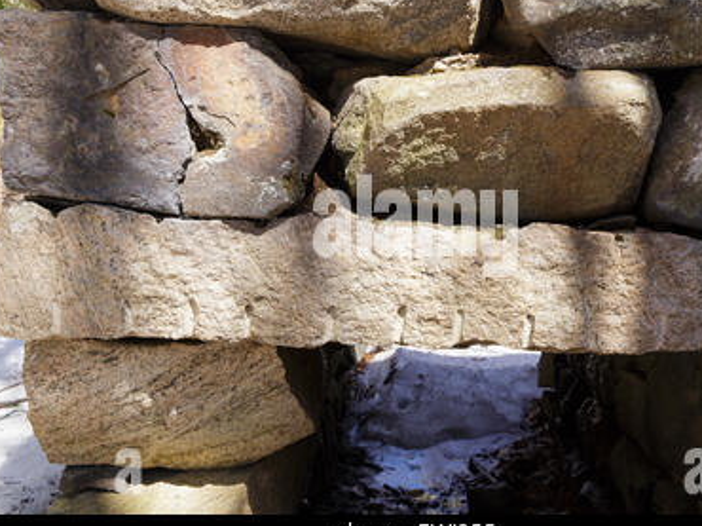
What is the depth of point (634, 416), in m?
2.371
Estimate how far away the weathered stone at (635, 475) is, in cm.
224.2
